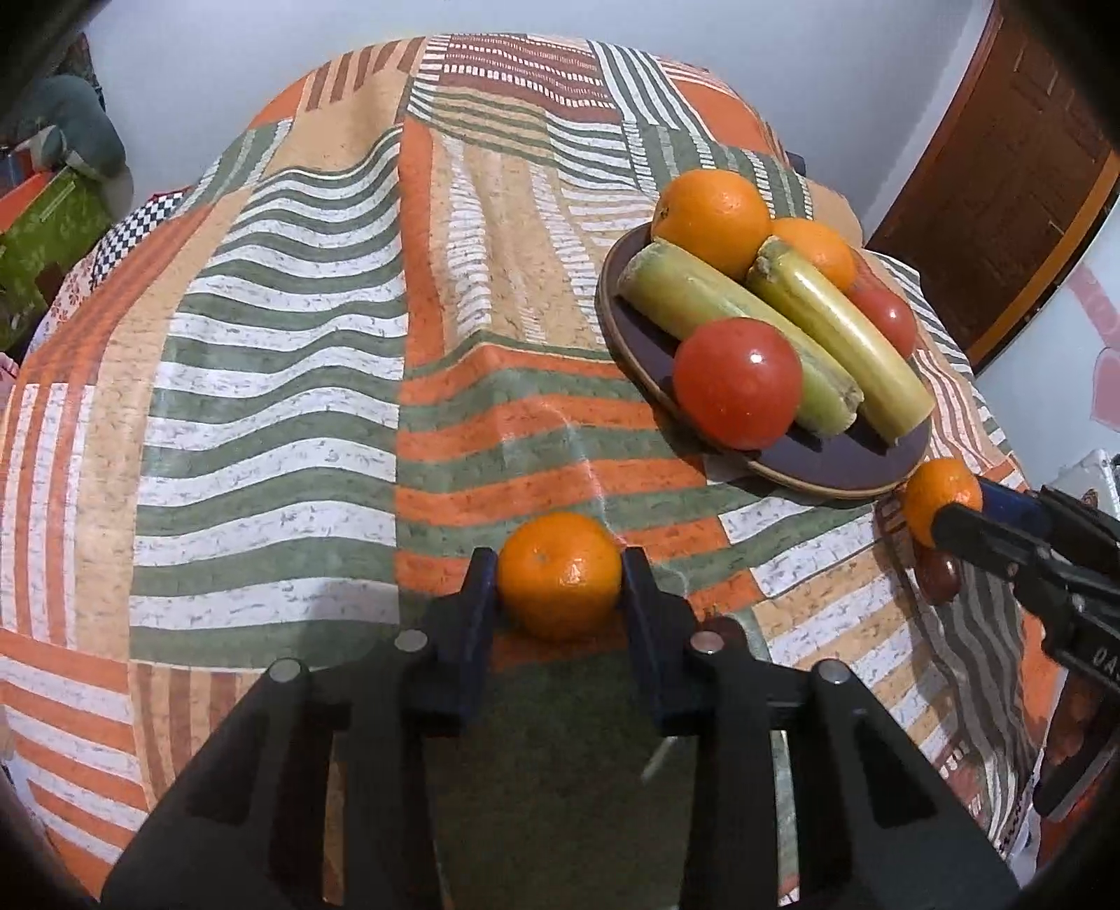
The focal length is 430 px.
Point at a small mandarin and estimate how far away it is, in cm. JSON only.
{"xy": [560, 575], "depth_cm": 10.2}
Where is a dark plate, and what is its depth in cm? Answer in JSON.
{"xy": [826, 470], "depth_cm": 15.0}
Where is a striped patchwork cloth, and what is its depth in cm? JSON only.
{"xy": [280, 350], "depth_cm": 15.5}
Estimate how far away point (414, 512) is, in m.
0.131
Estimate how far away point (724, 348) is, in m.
0.124
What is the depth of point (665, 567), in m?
0.128
